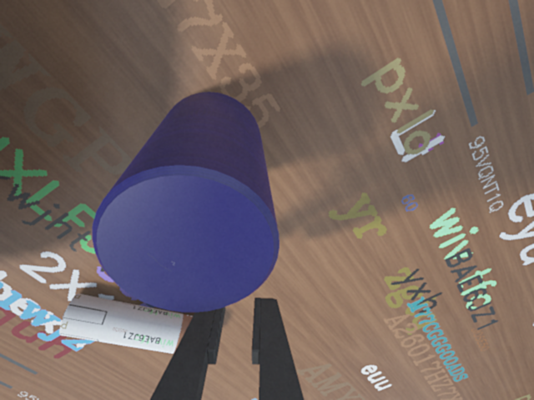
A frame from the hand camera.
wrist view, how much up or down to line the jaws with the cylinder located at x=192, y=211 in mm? Up 56 mm
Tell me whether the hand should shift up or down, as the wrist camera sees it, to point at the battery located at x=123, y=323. Down
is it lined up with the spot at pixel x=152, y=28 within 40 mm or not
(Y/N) N
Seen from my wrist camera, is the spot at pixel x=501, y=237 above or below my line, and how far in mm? Up 4 mm
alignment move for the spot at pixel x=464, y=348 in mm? Right 134 mm / down 82 mm
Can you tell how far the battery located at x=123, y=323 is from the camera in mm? Roughly 143 mm
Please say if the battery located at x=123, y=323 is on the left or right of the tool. Left
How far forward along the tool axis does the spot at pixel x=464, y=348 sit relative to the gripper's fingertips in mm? Roughly 55 mm
